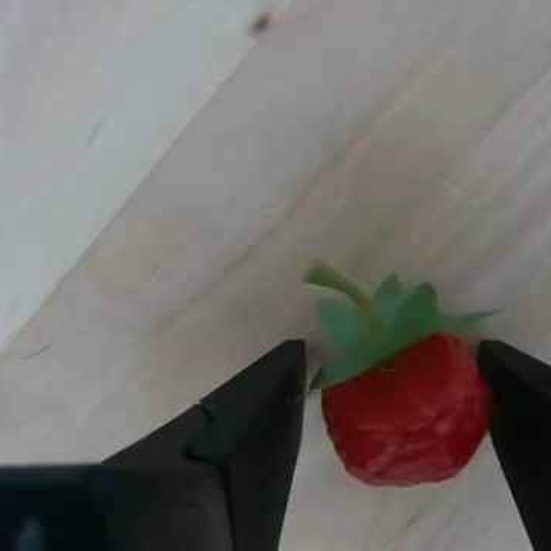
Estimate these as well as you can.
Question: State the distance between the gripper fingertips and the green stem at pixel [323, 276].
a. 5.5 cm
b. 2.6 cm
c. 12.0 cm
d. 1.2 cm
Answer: b.

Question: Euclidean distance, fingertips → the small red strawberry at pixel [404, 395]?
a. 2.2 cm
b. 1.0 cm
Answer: a.

